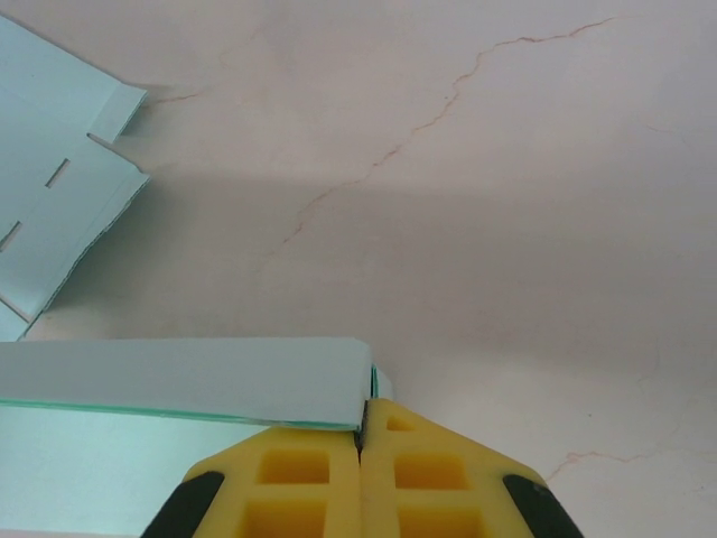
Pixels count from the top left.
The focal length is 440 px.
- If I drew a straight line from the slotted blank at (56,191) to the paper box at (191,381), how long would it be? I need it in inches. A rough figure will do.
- 9 in.
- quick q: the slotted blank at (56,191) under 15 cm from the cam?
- No.
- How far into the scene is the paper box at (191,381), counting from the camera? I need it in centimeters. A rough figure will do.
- 8 cm.
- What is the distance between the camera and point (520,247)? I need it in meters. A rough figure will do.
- 0.21 m.
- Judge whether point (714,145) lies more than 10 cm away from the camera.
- Yes.
